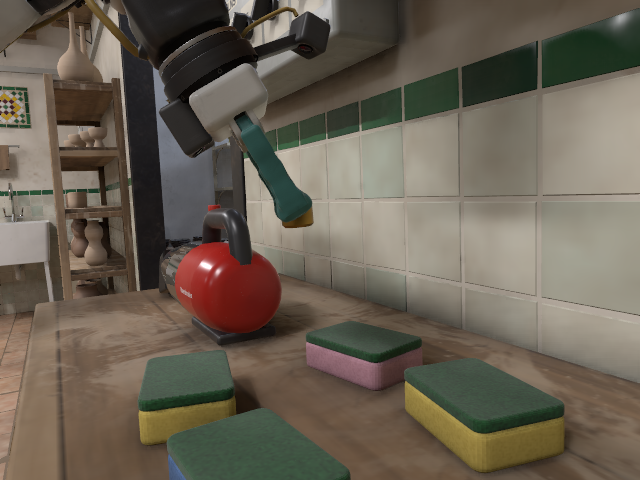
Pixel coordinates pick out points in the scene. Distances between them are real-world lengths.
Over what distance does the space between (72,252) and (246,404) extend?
3772 millimetres

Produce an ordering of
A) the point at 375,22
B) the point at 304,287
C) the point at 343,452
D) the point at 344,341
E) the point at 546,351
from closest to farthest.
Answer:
the point at 343,452
the point at 344,341
the point at 546,351
the point at 375,22
the point at 304,287

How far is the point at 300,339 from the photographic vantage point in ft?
1.827

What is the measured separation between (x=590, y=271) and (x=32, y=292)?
5.223 m

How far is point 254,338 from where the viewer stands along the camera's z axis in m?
0.555

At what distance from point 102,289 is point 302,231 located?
2929mm

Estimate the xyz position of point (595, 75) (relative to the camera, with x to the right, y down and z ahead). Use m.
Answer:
(0.233, -0.139, 0.417)

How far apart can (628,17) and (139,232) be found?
277.5cm

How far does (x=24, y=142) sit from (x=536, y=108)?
5.132 metres

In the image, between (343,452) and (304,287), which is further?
(304,287)

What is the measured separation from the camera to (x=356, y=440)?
0.326 meters

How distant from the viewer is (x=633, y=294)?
0.404 m

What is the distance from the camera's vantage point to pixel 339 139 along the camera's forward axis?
792 mm

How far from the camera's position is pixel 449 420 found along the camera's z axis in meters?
0.304

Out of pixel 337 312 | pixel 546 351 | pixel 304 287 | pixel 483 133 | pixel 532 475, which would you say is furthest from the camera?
pixel 304 287

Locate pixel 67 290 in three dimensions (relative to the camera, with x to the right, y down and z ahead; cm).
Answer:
(-147.0, 29.4, 286.5)

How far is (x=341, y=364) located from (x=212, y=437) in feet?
0.574

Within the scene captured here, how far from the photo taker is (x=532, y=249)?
48.6 cm

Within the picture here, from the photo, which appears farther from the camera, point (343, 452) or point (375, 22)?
point (375, 22)

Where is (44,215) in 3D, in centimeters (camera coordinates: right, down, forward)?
(-263.3, -23.4, 470.2)

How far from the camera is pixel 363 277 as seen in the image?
0.761m

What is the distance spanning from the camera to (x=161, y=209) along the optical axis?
2894 millimetres

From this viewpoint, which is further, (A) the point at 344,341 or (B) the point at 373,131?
(B) the point at 373,131
